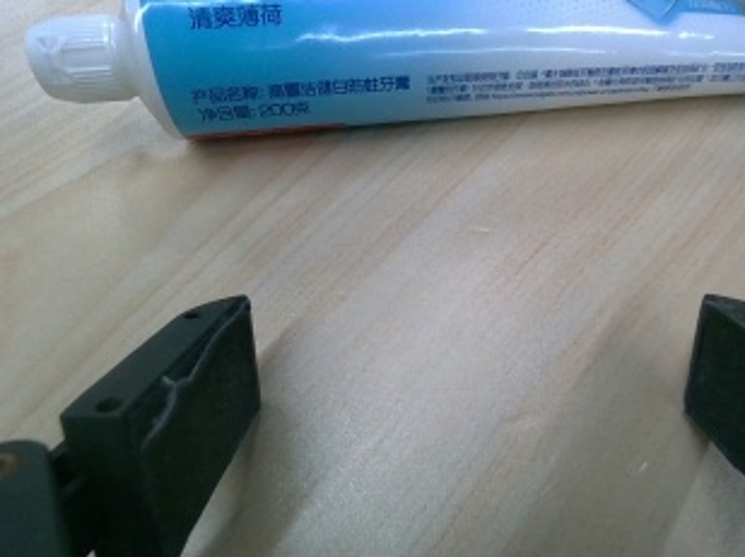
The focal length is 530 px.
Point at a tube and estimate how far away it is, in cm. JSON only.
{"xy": [235, 66], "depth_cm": 11.5}
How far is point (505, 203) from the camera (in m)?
0.127
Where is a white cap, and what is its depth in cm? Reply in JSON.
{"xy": [75, 54], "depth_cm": 11.4}
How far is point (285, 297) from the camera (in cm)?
11.6
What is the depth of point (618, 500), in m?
0.095
